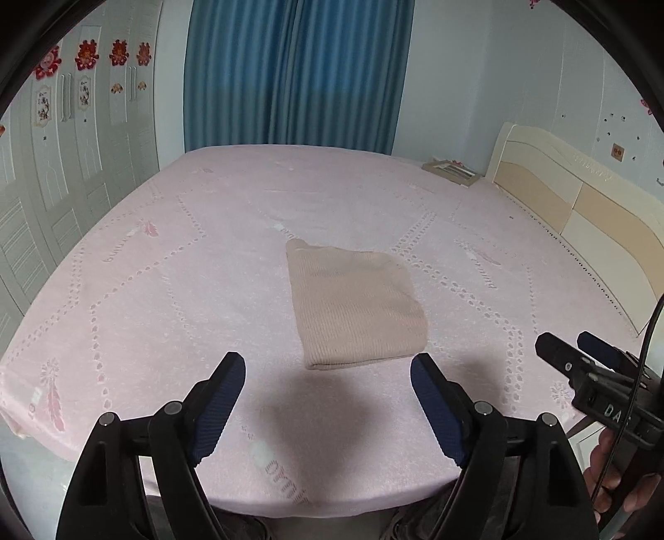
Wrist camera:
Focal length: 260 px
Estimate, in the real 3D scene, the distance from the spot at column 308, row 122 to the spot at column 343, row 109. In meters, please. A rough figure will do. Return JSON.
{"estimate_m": 0.3}
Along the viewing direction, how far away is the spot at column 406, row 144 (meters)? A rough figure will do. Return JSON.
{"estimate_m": 1.9}
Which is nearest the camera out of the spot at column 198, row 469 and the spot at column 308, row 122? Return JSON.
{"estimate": "spot at column 198, row 469"}
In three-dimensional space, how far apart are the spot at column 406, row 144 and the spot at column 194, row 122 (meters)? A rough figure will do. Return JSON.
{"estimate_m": 1.9}
